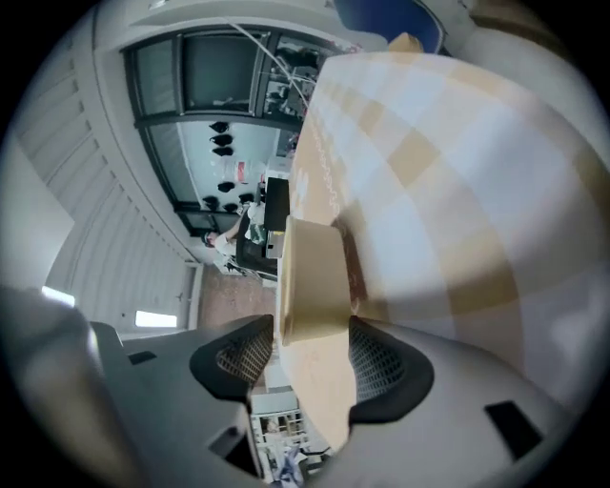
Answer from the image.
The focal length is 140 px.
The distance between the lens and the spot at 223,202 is 2.97 m.
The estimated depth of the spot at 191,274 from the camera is 4.49 m.
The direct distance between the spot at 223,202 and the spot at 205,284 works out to 3.59 m.
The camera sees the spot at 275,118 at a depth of 1.60 m.
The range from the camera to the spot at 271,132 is 1.83 m.
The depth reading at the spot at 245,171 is 1.53 m.
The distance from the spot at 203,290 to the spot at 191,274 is 0.76 m.
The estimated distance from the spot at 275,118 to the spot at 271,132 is 0.26 m.
